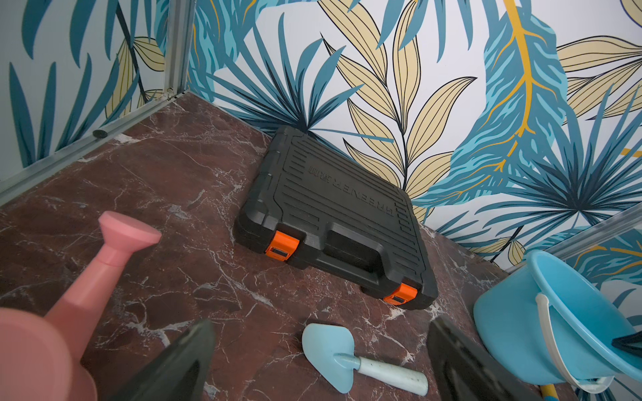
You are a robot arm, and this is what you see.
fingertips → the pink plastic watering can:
14 cm
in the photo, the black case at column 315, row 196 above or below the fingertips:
above
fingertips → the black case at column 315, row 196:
29 cm
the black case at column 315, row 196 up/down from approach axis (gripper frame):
down by 8 cm
